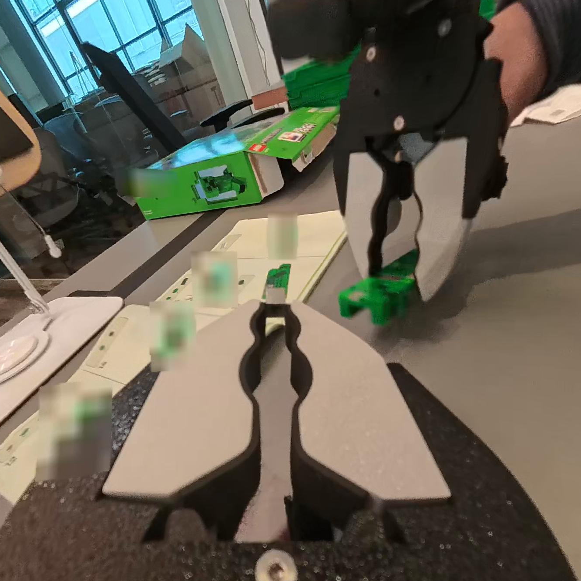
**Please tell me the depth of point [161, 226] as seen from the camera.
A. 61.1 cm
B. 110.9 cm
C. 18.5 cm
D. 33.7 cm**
A.

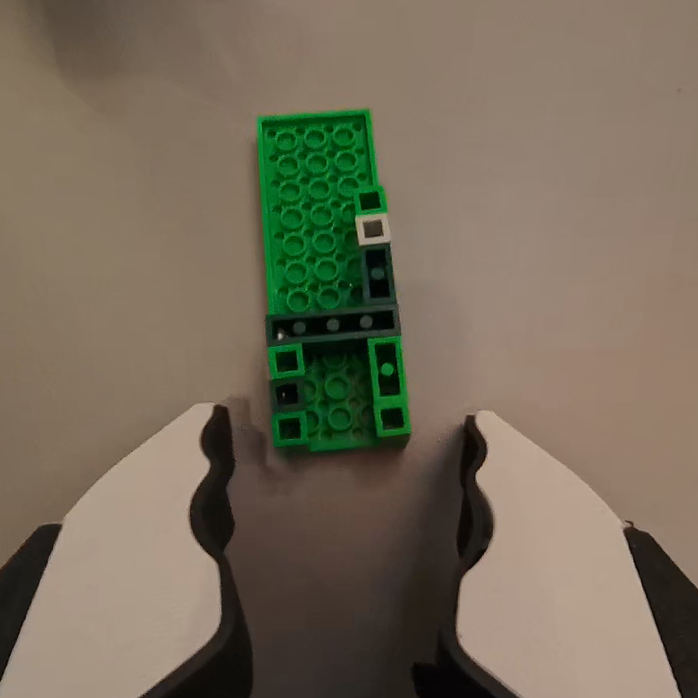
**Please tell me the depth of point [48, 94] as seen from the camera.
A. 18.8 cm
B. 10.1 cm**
A.

